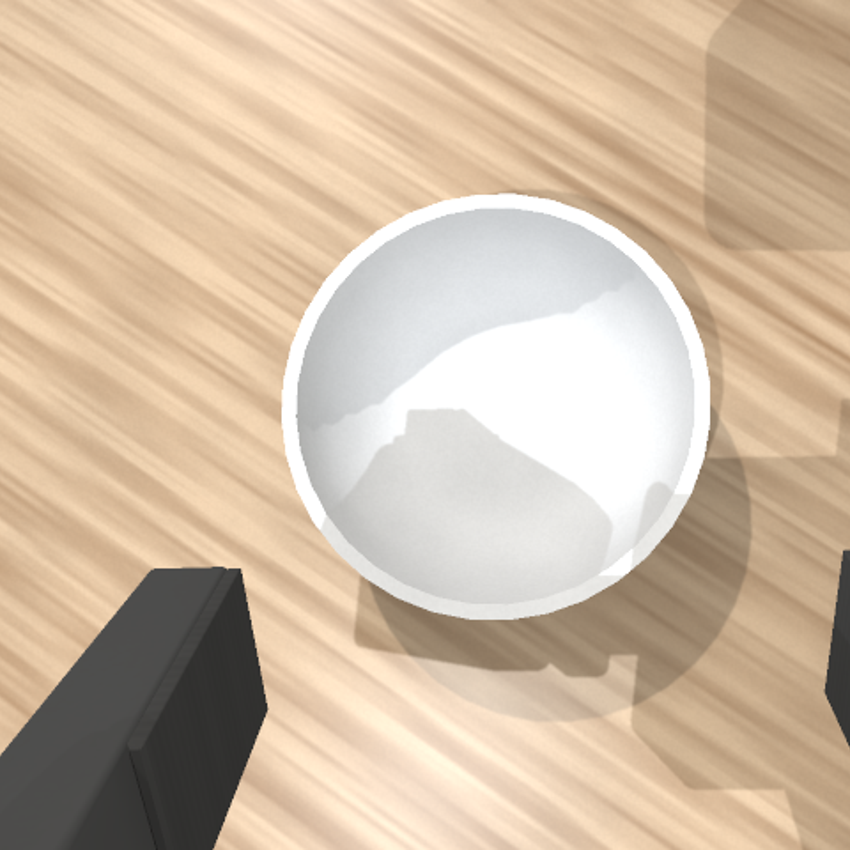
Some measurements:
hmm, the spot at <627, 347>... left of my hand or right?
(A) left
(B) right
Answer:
(B) right
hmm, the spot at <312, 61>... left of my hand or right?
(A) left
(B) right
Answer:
(A) left
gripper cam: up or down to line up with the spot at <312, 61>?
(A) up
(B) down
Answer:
(A) up
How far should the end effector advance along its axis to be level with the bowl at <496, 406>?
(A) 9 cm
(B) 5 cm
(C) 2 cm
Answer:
(A) 9 cm
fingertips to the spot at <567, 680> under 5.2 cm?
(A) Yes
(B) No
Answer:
(B) No
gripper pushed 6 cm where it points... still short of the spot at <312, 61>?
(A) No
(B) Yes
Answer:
(B) Yes
